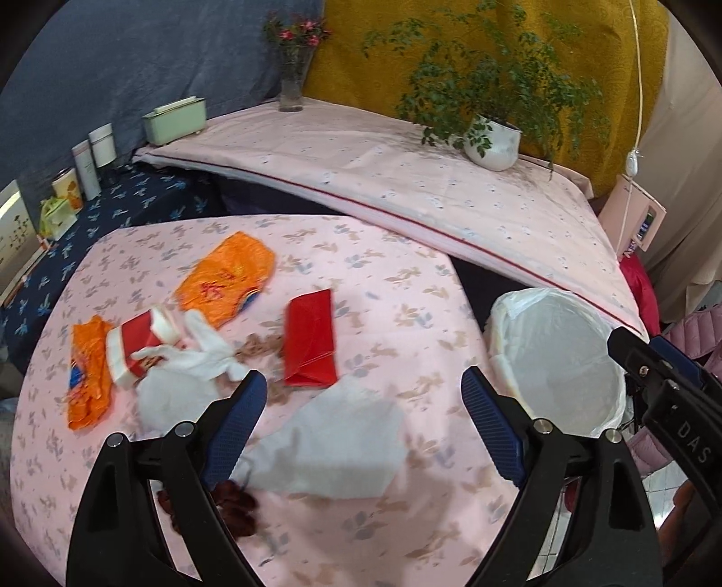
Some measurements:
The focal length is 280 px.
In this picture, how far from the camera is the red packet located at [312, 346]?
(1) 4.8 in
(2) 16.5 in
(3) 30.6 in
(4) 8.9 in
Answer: (4)
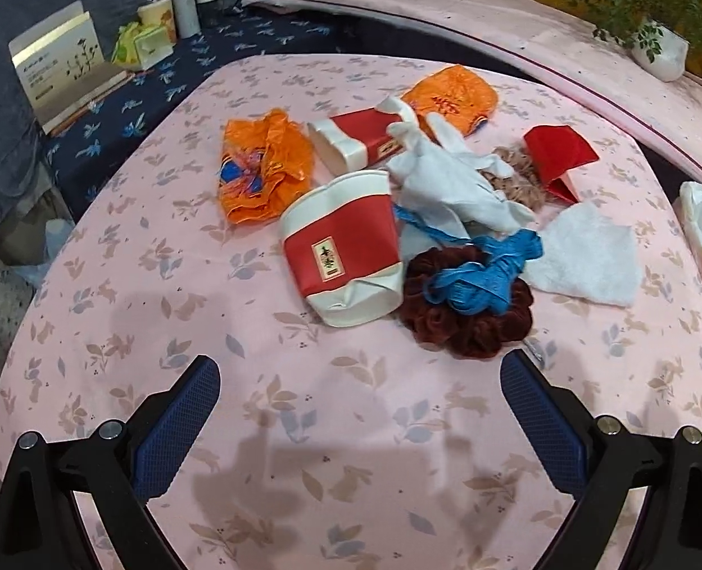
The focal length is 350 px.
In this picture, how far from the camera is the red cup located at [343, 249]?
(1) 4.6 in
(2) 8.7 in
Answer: (2)
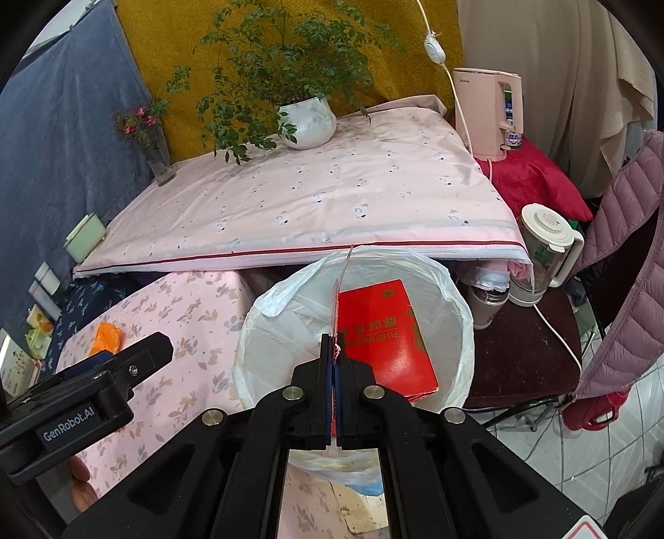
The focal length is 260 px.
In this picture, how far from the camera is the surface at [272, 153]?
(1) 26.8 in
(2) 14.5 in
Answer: (1)
